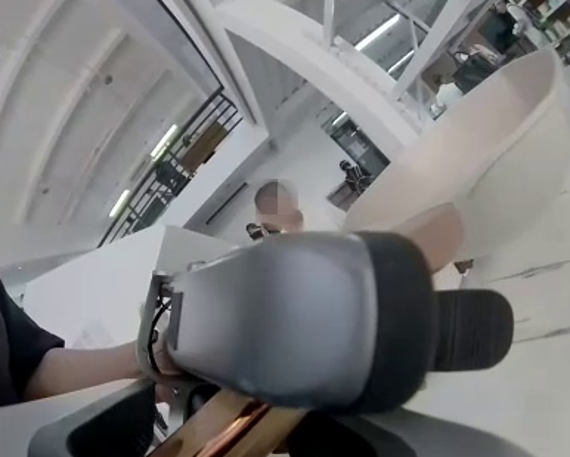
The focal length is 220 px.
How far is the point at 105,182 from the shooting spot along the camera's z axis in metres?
5.46

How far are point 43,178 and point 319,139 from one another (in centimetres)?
639.9

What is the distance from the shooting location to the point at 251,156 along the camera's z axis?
149.29 inches

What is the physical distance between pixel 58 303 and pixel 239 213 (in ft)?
12.44

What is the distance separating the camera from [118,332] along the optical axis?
2173 mm

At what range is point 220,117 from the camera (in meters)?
3.76

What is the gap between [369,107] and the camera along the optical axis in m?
1.12

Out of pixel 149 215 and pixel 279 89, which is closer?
pixel 279 89

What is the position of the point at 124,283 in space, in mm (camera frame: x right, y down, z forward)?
(-1955, 625, 2220)

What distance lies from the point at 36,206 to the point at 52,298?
3265 millimetres

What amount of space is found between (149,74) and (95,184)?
3.46 meters

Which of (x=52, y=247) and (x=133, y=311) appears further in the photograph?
(x=52, y=247)

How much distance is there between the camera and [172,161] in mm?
3932

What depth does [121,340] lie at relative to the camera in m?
2.16

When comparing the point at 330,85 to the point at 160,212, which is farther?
the point at 160,212

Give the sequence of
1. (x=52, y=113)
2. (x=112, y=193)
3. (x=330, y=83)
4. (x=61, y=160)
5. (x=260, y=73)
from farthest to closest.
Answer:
(x=112, y=193) → (x=61, y=160) → (x=52, y=113) → (x=260, y=73) → (x=330, y=83)

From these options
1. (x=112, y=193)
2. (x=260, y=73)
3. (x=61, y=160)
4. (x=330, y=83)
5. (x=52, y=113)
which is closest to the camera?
(x=330, y=83)

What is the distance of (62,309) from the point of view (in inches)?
88.69

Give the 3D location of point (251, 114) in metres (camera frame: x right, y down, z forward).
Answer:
(-0.412, -1.674, 3.206)

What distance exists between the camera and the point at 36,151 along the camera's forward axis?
9.919ft

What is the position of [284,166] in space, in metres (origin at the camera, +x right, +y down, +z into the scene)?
(0.010, -1.247, 4.629)

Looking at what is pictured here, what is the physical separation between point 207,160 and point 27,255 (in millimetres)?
5033

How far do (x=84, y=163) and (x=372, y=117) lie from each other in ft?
21.66
